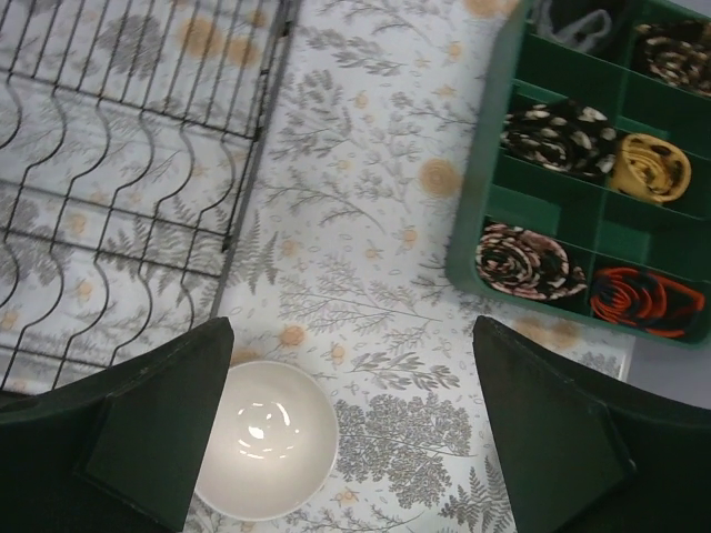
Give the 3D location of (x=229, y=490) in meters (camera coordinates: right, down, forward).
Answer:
(-0.097, 0.168, 0.332)

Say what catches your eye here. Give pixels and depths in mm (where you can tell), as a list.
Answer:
- white bowl (264,438): 381 mm
- green tray (494,167)

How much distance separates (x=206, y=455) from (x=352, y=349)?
152 mm

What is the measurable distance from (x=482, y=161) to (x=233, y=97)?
0.775 feet

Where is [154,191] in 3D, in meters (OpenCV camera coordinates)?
(-0.180, -0.071, 0.388)

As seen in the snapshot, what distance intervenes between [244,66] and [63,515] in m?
0.418

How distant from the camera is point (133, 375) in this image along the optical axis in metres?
0.092

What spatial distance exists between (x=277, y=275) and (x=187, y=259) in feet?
0.264

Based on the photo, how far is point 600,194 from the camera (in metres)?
0.390

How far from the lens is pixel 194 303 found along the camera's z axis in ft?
1.268

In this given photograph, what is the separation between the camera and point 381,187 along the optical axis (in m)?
0.424

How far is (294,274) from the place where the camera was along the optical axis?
0.404 meters

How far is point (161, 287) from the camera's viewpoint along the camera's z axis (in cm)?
38.3

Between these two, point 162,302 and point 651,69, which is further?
point 651,69

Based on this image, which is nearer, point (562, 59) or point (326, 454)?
point (326, 454)

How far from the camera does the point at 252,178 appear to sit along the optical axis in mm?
401

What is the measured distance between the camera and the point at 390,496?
0.402 m

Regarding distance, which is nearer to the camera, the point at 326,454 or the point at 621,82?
the point at 326,454
